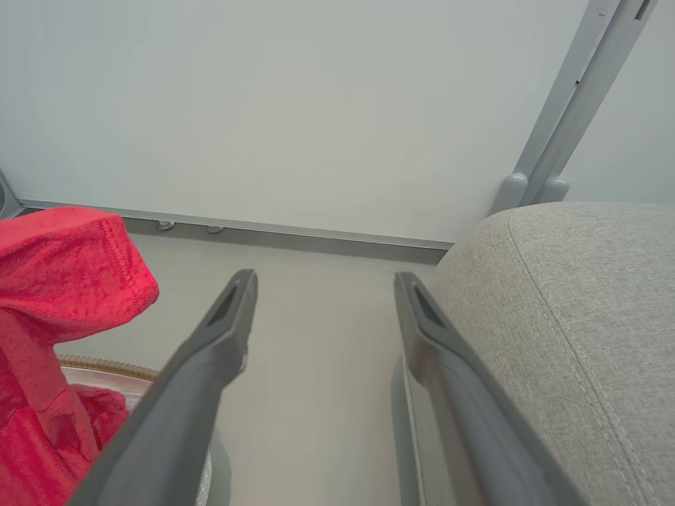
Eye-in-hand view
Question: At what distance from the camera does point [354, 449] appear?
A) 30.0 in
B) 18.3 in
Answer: B

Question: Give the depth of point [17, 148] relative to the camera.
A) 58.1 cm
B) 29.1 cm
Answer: A

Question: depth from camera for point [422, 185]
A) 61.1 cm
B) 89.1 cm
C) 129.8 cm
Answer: A

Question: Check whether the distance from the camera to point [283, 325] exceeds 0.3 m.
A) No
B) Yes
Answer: B

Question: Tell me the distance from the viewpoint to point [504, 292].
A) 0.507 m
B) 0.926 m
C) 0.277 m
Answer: C

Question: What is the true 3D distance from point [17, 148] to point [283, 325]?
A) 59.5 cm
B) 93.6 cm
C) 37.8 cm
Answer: A

